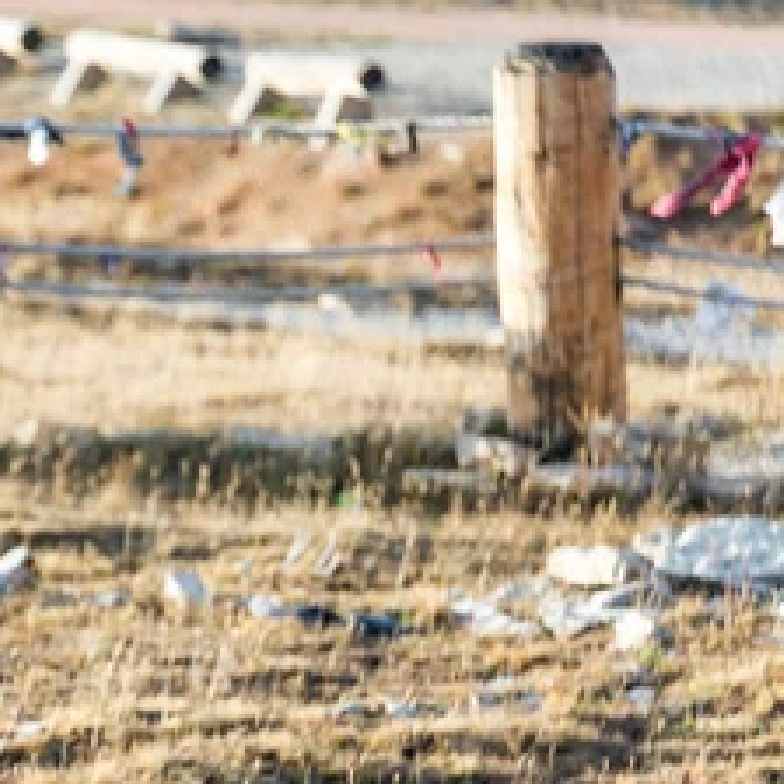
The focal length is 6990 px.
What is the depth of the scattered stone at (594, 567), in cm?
2315.6
